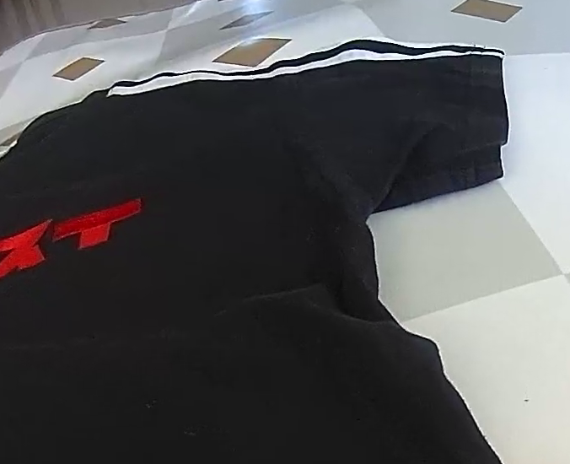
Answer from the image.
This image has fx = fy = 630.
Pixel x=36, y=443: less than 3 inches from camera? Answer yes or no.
no
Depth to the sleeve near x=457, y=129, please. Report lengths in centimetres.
Close to 27.5 centimetres.
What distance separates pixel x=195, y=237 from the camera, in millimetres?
About 269 millimetres from the camera.
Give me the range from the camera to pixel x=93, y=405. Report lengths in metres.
0.210 metres, roughly.
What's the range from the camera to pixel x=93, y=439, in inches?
Pixel x=93, y=439 sits about 7.8 inches away.
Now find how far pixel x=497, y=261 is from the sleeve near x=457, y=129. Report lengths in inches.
3.0 inches
